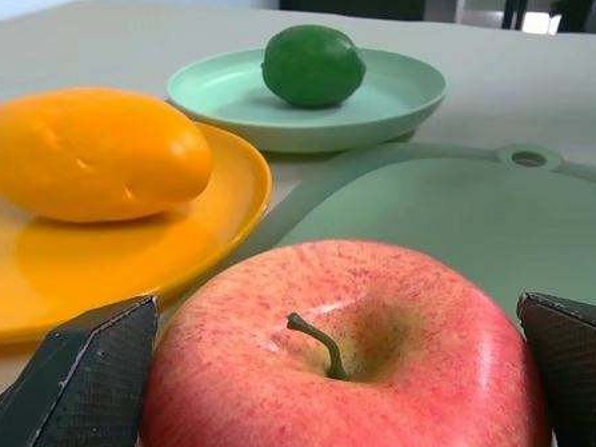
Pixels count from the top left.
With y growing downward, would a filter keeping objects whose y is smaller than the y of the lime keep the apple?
no
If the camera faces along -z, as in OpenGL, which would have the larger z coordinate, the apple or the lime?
the apple
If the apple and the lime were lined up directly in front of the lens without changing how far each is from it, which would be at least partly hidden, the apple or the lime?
the lime
